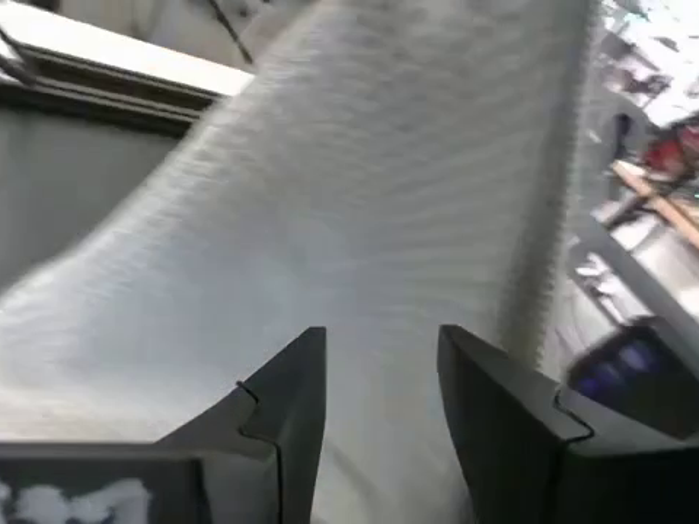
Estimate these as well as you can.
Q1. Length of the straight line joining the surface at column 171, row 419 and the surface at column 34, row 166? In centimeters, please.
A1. 25.3

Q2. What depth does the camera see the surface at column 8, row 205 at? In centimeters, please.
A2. 31.2

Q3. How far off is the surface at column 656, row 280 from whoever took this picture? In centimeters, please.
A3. 217.3

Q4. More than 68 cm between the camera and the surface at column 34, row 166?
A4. nope

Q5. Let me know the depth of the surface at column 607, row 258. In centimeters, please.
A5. 236.9

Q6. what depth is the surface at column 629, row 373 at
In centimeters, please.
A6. 204.9

